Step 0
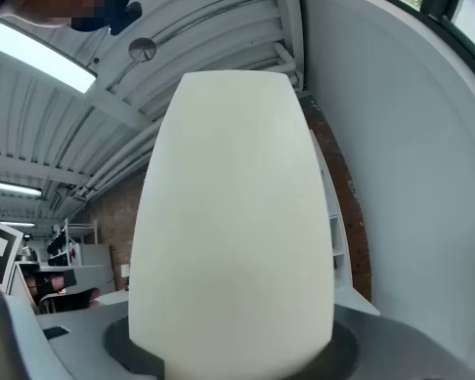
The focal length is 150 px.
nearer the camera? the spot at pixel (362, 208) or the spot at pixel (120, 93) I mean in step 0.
the spot at pixel (362, 208)
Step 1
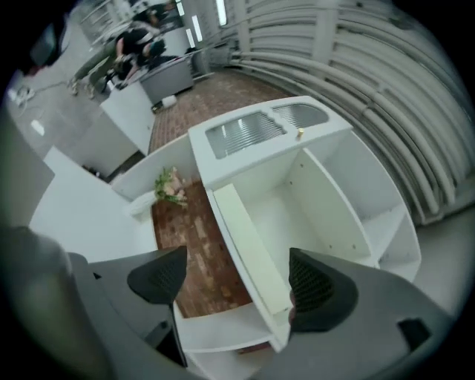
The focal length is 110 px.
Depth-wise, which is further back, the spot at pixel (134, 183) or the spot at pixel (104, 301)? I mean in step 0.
the spot at pixel (134, 183)
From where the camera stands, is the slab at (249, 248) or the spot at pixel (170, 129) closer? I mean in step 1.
the slab at (249, 248)
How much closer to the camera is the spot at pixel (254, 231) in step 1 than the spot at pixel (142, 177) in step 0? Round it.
6 ft
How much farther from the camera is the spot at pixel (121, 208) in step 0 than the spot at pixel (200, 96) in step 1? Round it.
2 ft
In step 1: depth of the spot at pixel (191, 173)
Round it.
2 ft
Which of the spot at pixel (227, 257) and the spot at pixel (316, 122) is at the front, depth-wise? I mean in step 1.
the spot at pixel (316, 122)
